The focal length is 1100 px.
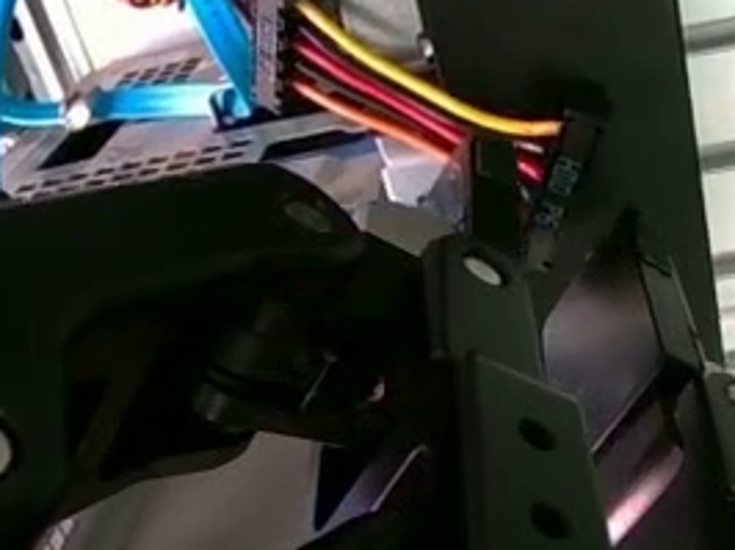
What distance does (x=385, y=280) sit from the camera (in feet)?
0.39

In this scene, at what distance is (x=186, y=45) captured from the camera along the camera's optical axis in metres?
0.34

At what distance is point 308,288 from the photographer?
112 millimetres

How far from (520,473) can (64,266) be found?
41 millimetres

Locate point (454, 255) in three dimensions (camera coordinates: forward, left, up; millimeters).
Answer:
(118, -10, 2)

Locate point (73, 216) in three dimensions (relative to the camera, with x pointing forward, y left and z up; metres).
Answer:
(0.098, 0.025, 0.005)

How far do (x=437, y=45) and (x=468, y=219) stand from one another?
3.4 cm

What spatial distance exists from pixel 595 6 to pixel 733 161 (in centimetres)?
21.2

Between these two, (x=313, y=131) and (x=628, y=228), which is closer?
(x=628, y=228)

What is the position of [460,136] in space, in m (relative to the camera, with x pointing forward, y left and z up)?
(0.159, -0.014, 0.020)

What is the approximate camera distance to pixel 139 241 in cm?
9.9

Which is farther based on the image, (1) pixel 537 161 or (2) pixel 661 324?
(1) pixel 537 161

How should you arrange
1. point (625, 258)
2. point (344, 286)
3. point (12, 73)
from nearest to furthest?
point (344, 286) < point (625, 258) < point (12, 73)

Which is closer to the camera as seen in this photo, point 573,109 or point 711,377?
point 711,377

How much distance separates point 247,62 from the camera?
23.1 cm

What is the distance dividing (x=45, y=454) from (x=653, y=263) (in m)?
0.09

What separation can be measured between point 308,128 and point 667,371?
13.5 centimetres

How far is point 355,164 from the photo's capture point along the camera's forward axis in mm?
224

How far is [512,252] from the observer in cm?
13.3

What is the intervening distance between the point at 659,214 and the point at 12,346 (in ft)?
0.37

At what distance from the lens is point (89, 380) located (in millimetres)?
96

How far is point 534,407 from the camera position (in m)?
0.10

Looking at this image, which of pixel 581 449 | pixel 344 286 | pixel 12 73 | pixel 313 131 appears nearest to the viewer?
pixel 581 449
